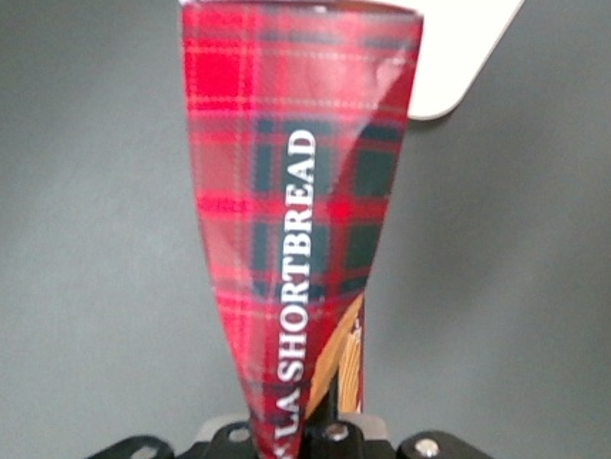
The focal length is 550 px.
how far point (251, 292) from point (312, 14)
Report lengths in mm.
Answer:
~47 mm
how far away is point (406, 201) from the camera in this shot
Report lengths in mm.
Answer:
~407 mm
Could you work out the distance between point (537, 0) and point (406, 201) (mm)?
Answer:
~175 mm
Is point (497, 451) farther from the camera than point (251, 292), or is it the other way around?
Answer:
Point (497, 451)
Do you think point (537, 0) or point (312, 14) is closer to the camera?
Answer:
Point (312, 14)
